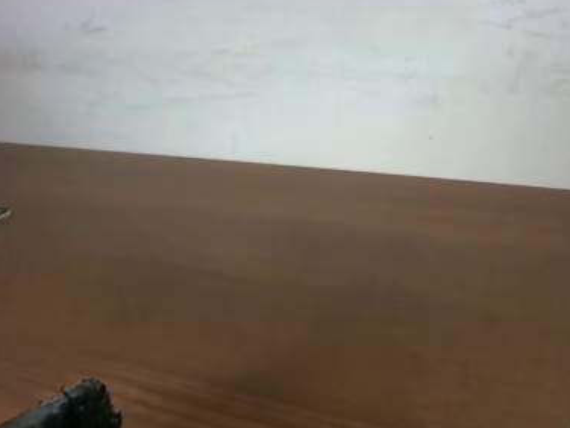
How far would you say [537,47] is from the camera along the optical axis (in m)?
0.501

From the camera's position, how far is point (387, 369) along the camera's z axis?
1.077ft

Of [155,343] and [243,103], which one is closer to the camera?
[155,343]

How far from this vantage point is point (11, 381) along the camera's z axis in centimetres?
35.7

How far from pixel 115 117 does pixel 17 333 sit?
0.414 meters

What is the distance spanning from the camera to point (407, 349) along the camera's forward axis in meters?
0.343

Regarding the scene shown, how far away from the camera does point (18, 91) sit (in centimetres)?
79.1

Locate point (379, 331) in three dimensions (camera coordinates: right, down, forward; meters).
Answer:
(0.072, 0.089, 0.363)

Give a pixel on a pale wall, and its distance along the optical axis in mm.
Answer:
[357,49], 575 mm

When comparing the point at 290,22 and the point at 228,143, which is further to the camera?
the point at 228,143

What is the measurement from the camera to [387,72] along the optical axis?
573 millimetres

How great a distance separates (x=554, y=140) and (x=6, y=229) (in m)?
0.615

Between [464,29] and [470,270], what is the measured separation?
0.897ft

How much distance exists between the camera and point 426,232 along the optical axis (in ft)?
1.599

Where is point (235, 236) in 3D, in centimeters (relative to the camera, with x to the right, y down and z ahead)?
(-4.8, 2.3, 51.7)

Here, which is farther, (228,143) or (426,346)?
(228,143)

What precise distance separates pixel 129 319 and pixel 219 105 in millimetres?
355

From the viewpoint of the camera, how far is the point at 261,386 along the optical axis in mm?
327
